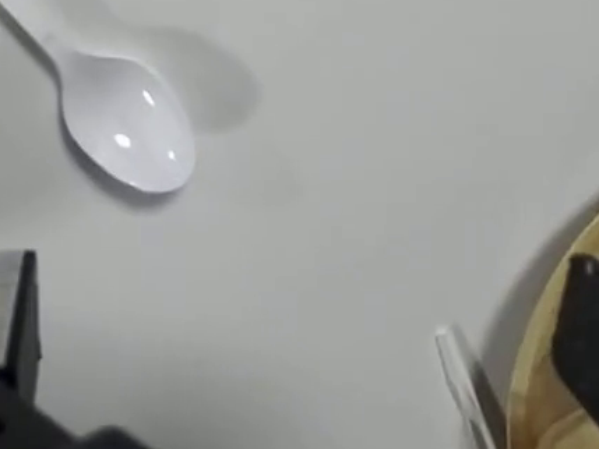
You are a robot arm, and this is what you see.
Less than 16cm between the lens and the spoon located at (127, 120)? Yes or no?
No.
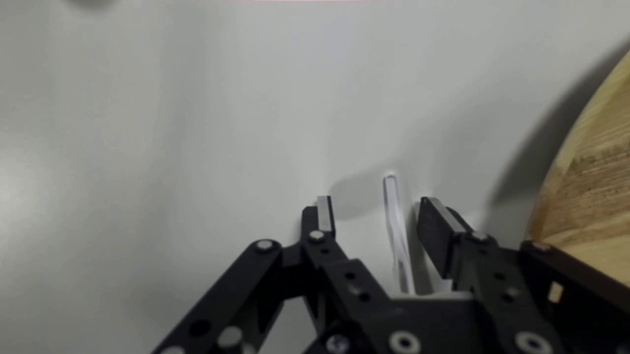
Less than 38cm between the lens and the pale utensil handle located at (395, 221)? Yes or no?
Yes.
